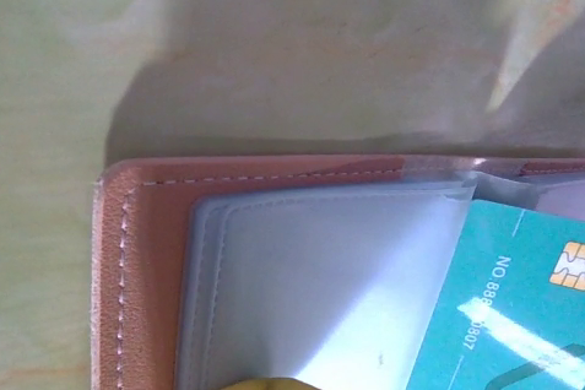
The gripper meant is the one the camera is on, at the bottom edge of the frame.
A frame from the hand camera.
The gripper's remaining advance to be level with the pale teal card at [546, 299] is 2.1 cm.
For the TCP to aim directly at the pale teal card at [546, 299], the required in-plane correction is 6.5 cm to the right and 0.2 cm up.
